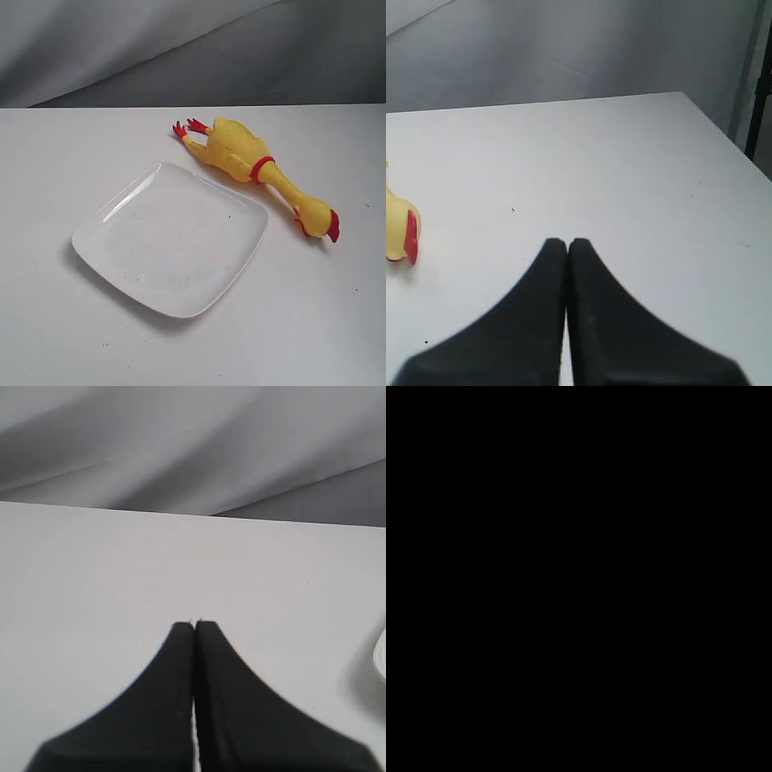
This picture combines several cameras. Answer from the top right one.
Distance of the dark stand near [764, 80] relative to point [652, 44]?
27.5 centimeters.
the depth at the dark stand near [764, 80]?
90.8 centimeters.
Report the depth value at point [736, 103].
95.9 centimeters.
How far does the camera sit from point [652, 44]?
84.8 centimeters.
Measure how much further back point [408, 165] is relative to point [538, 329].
42.7 centimeters.
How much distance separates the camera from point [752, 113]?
100.4 centimeters.
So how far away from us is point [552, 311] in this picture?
7.6 centimeters.
